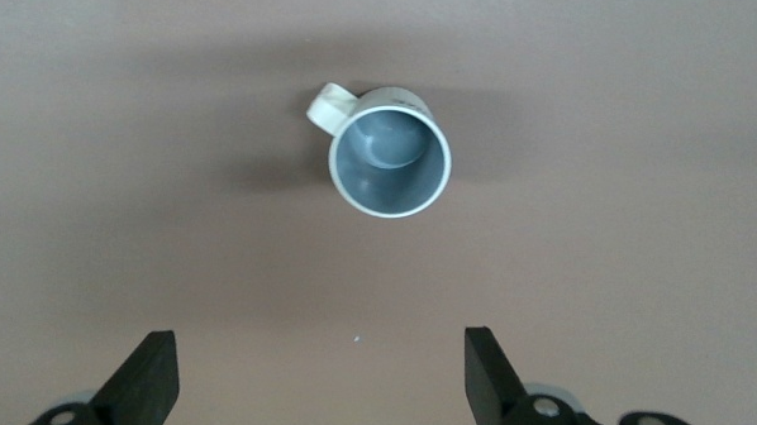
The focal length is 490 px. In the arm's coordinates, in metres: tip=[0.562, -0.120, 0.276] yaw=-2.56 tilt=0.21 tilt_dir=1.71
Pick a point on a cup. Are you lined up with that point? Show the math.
Cup: pixel (390, 152)
Going straight down, the gripper lands at: (366, 132)
Offset right in the image ≈ 0.021 m
Offset up in the image ≈ -0.017 m
Image right, in the arm's axes = (cos(yaw), sin(yaw)) = (cos(-2.56), sin(-2.56)) = (-0.836, -0.549)
Image up, in the arm's axes = (-sin(yaw), cos(yaw)) = (0.549, -0.836)
Move = offset right · image right + offset up · image up = 0.021 · (-0.836, -0.549) + (-0.017) · (0.549, -0.836) = (-0.027, 0.003) m
Goal = tip + move = (0.562, -0.120) + (-0.027, 0.003) = (0.535, -0.117) m
Length of the move = √((-0.027)² + 0.003²) = 0.027 m
Lined up (within 0.02 m)? 0.027 ≥ 0.02, so no
